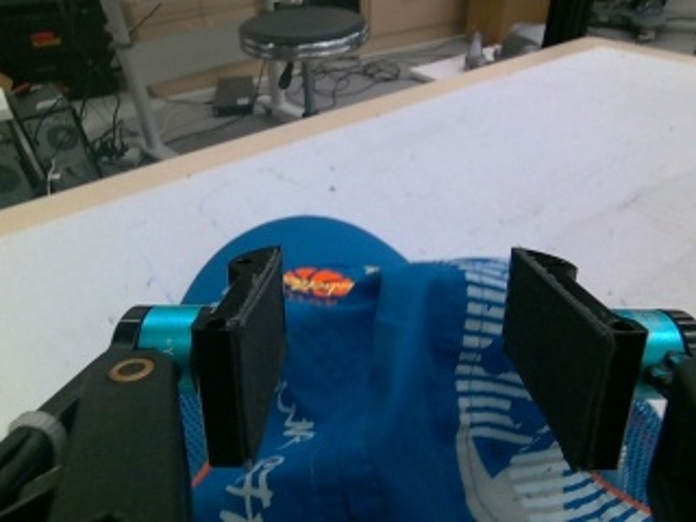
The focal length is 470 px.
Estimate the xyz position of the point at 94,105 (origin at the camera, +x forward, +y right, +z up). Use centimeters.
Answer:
(233.9, -125.9, 77.4)

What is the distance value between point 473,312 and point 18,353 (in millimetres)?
243

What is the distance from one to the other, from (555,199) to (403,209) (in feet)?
0.371

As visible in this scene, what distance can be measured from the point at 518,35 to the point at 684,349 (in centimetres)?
252.0

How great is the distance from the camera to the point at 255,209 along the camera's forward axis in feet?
1.137

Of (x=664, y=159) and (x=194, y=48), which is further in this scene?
(x=194, y=48)

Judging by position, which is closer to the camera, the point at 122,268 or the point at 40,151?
the point at 122,268

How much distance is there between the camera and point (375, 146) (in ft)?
1.384

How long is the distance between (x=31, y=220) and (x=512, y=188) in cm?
37.8

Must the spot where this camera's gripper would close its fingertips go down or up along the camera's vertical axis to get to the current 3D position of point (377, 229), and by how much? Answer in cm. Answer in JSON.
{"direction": "up", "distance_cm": 2.9}

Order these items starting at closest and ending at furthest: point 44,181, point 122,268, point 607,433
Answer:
point 607,433 < point 122,268 < point 44,181

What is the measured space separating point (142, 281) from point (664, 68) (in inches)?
24.95

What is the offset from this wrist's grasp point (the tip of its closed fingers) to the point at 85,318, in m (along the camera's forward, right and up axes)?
(0.150, -0.157, -0.025)

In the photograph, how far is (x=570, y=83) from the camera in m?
0.534

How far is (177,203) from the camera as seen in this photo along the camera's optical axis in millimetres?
357

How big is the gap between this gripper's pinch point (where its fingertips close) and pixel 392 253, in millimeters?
169

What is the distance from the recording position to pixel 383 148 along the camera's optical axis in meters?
0.419

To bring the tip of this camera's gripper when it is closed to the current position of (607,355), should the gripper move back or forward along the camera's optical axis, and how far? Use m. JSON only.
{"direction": "back", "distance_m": 0.045}

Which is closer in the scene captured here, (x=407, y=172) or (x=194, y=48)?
(x=407, y=172)

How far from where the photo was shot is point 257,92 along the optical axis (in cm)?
223.0

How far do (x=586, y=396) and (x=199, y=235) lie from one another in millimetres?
290

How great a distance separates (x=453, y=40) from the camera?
307.8 cm

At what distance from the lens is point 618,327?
72 mm

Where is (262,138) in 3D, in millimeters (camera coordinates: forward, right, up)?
(489, -89, 127)

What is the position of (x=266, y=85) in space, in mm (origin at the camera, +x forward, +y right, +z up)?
(2288, -395, 850)

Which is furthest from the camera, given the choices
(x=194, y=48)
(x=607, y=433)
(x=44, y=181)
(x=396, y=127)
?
(x=194, y=48)

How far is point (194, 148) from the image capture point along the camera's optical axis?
189.4 cm
